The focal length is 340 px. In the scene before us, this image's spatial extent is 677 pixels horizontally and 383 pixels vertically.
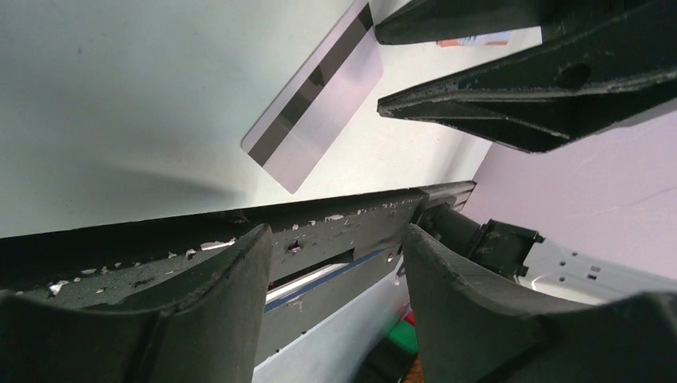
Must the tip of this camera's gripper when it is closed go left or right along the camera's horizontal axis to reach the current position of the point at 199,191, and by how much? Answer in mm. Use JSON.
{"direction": "left", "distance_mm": 51}

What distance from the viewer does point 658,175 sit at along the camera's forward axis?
60.6 cm

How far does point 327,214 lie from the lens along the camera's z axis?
0.225m

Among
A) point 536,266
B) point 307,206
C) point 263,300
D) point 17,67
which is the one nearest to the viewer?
point 17,67

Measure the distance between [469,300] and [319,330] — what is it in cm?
28.6

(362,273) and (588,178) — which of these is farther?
(588,178)

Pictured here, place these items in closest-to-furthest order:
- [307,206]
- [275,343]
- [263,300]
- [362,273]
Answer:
[263,300], [307,206], [275,343], [362,273]

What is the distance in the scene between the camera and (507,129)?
0.511 ft

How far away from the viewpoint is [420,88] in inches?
5.53

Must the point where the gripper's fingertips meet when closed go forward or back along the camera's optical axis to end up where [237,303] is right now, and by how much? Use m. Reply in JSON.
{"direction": "back", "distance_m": 0.050}

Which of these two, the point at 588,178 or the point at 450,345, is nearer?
the point at 450,345

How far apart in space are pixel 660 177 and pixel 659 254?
140mm

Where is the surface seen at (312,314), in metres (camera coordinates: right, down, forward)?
(-0.023, 0.101, 0.284)

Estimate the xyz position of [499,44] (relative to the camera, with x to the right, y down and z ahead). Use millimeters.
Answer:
(158, -147, 337)

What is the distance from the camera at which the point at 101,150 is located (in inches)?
3.61

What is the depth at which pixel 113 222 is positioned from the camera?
0.105 metres

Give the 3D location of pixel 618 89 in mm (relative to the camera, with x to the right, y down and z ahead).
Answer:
(80, -30, 97)

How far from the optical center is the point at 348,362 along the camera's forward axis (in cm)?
56.5

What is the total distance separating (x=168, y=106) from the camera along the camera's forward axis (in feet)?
0.330

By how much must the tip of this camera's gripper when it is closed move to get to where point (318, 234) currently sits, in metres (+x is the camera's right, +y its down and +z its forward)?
(-0.013, 0.009, 0.076)

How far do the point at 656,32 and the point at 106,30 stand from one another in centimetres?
13.4

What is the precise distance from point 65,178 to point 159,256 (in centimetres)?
4.6

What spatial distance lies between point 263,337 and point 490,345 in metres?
0.193

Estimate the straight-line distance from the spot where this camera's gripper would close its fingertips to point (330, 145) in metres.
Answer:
0.056

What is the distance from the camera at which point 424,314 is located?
111 millimetres

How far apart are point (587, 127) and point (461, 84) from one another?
52mm

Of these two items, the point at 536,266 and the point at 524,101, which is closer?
the point at 524,101
